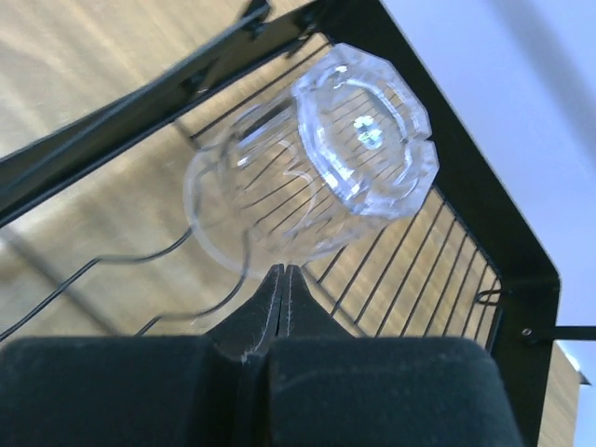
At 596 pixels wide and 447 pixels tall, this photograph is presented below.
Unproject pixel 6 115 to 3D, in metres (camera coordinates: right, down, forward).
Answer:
(-0.135, -0.050, 0.166)

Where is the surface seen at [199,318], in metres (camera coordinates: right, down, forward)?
(-0.053, 0.049, 0.192)

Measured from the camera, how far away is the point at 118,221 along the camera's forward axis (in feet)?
0.597

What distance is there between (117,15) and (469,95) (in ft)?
0.880

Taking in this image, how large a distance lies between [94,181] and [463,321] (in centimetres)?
29.1

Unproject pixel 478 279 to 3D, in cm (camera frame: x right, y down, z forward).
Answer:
(15.9, 4.9, 32.5)

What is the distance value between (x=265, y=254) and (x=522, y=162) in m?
0.250

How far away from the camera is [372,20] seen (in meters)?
0.245

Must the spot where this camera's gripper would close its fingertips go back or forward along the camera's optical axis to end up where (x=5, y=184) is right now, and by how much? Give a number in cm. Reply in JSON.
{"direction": "back", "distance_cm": 4.6}

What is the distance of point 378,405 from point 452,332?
30.1cm

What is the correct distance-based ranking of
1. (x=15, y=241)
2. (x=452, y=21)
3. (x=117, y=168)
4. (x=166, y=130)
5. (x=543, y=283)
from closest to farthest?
(x=15, y=241)
(x=117, y=168)
(x=166, y=130)
(x=452, y=21)
(x=543, y=283)

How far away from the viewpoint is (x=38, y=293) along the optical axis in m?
0.156

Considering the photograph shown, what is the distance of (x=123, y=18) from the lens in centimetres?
21.0

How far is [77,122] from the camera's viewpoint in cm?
11.1

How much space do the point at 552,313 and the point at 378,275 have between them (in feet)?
0.460

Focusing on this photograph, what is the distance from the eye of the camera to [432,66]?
0.308 metres

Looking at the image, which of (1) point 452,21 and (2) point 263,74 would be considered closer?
(2) point 263,74

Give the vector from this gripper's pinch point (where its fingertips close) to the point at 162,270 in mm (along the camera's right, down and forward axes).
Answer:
(-65, 4, 39)

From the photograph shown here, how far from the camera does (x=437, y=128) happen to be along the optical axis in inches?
10.65

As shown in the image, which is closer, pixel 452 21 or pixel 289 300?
pixel 289 300

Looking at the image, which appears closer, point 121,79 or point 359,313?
point 121,79

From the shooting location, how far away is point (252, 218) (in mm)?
219

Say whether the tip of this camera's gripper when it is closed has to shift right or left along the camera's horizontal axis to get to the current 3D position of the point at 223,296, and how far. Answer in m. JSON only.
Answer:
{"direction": "left", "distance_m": 0.037}

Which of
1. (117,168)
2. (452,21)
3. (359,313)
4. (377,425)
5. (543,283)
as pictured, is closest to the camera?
(377,425)

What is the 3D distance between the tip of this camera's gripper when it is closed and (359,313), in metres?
0.121

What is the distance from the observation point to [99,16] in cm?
20.2

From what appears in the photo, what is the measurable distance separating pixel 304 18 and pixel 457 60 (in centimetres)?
15.5
